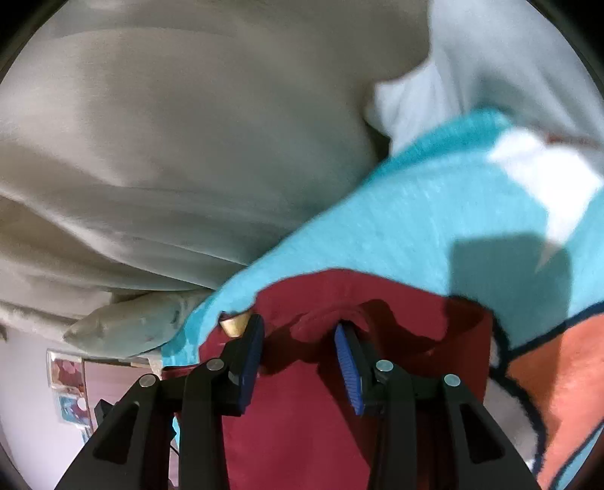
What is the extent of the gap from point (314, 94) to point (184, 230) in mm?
182

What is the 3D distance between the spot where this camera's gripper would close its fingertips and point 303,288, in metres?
0.05

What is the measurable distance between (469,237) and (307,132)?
126mm

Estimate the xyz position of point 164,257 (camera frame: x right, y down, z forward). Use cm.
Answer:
(-17.7, -0.3, 26.9)

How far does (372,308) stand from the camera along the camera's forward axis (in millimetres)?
135

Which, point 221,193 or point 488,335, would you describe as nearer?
point 488,335

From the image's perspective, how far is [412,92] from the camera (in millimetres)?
129

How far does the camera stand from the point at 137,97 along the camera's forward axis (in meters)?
0.08

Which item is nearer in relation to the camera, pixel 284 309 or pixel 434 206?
pixel 434 206

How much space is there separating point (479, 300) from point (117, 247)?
335 millimetres

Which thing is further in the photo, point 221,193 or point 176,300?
point 176,300

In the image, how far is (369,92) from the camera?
0.447ft

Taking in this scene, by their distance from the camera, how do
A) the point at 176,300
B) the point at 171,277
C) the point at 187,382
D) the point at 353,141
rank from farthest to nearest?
the point at 176,300, the point at 171,277, the point at 353,141, the point at 187,382

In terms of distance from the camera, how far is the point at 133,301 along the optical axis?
361 mm

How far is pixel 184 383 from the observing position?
0.226 feet

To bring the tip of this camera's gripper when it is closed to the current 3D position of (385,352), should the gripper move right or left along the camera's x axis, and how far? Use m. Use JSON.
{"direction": "right", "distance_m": 0.047}

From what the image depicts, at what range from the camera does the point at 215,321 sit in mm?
305

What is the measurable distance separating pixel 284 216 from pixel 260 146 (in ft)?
0.34

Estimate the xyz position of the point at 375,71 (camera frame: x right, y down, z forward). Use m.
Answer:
(0.054, -0.134, 0.117)

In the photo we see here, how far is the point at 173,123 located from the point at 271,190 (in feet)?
0.35

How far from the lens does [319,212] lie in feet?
0.82

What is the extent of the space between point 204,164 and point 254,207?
0.252ft

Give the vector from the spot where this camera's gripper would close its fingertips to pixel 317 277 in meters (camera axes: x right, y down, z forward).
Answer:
(0.013, -0.023, 0.046)

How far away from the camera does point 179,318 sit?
414 mm

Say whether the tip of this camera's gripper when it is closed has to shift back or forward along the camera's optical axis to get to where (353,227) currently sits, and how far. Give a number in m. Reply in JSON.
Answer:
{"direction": "forward", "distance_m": 0.033}

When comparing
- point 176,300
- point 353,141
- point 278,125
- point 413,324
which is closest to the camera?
point 413,324

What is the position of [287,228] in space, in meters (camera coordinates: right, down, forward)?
(-0.013, -0.036, 0.273)
